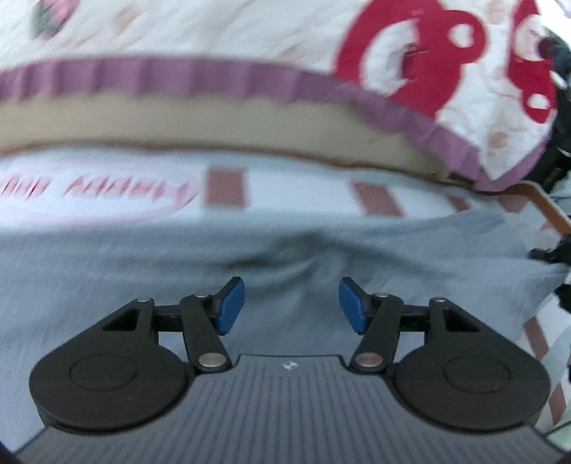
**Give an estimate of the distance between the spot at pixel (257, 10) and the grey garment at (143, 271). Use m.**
0.256 m

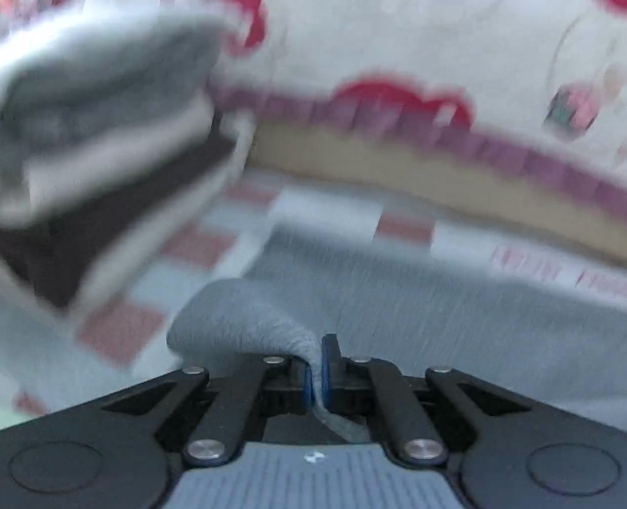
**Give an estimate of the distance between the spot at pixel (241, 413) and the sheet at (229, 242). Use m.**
0.336 m

